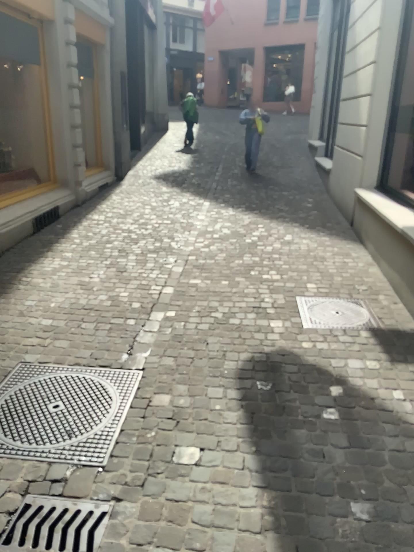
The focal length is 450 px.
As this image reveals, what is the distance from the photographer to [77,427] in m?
2.39

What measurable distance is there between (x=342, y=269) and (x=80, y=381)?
2.91 metres

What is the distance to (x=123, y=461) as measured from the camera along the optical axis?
2.14 metres

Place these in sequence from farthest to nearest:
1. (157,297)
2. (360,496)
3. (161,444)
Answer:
(157,297)
(161,444)
(360,496)

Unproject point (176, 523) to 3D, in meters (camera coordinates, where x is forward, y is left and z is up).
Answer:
(1.82, 0.12, -1.02)

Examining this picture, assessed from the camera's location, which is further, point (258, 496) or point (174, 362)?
point (174, 362)

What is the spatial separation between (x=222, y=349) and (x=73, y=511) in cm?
150

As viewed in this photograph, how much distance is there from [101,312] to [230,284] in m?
1.26

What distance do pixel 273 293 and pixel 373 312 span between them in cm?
86

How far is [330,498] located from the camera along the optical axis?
1938mm

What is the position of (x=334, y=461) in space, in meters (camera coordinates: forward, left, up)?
(2.13, -0.61, -0.91)

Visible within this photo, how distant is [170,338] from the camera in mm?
3293

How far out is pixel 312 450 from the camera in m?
2.20

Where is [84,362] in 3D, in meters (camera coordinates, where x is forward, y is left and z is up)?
(2.97, 0.80, -0.61)

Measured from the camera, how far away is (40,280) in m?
4.24

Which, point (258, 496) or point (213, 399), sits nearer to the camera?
point (258, 496)

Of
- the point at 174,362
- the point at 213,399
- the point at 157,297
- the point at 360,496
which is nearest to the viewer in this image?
the point at 360,496

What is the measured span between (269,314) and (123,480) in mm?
1944

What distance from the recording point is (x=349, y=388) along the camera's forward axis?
269cm

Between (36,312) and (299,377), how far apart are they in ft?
6.95

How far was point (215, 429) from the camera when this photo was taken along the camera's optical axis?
2.36 metres

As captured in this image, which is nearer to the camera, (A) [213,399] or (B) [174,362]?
(A) [213,399]

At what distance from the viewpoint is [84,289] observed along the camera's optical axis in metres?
4.10
